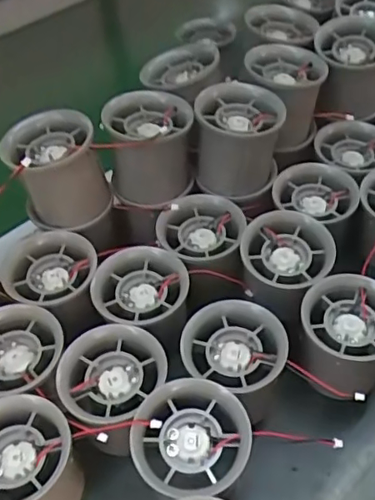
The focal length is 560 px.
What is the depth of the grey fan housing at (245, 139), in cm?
36.7
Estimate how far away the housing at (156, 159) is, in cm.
36.1
